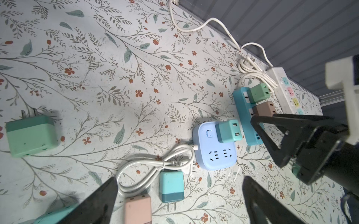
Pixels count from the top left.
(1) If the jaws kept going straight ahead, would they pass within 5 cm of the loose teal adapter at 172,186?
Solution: no
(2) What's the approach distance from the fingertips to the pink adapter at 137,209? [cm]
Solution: Roughly 5.1 cm.
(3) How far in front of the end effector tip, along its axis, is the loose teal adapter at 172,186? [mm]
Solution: About 84 mm.
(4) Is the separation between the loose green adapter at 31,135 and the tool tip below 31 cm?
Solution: yes
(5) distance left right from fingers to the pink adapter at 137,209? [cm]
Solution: Best guess: 6.4 cm to the left.
